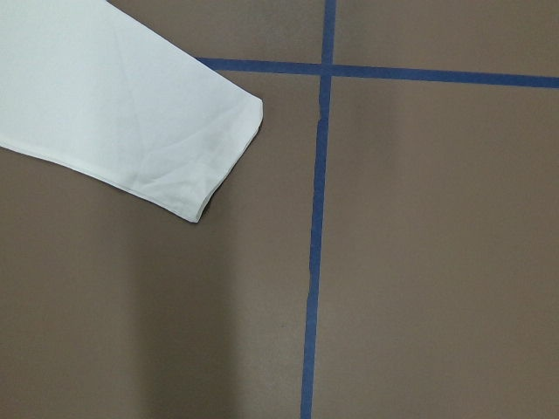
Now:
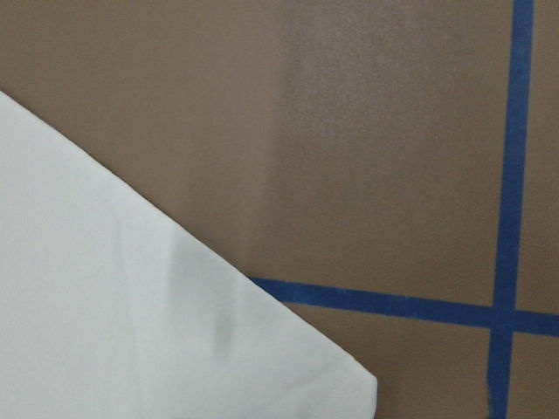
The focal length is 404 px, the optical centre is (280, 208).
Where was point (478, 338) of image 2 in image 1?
[314, 80]
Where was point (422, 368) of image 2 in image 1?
[286, 97]
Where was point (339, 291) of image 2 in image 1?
[243, 61]
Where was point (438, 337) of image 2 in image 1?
[294, 81]
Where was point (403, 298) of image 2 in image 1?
[276, 62]
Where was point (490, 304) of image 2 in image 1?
[320, 62]
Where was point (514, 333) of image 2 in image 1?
[332, 77]
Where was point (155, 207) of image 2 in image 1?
[137, 20]
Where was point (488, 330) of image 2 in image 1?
[319, 76]
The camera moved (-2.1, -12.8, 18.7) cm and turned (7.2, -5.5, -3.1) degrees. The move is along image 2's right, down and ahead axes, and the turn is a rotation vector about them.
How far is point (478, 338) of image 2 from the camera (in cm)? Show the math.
Match in image 1: (314, 80)
Lens distortion: small
Without the rotation = (314, 80) rotated by (-7.2, 5.5, 3.1) degrees = (357, 136)
Parallax in y = 136 - 338 = -202 px
Pixels from centre = 136 - 208 = -72 px
Depth = (focal length × move down - pixels from centre × move ahead) / parallax = (404 × (-12.8) - (-72) × 18.7) / (-202) = (-5171.2 - (-1346.4)) / (-202) = -3824.8 / (-202) = 18.9 cm
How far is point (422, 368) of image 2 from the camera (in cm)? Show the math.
Match in image 1: (286, 97)
Lens distortion: small
Without the rotation = (286, 97) rotated by (-7.2, 5.5, 3.1) degrees = (329, 151)
Parallax in y = 151 - 368 = -217 px
Pixels from centre = 151 - 208 = -57 px
Depth = (focal length × move down - pixels from centre × move ahead) / parallax = (404 × (-12.8) - (-57) × 18.7) / (-217) = (-5171.2 - (-1065.9)) / (-217) = -4105.3 / (-217) = 18.9 cm
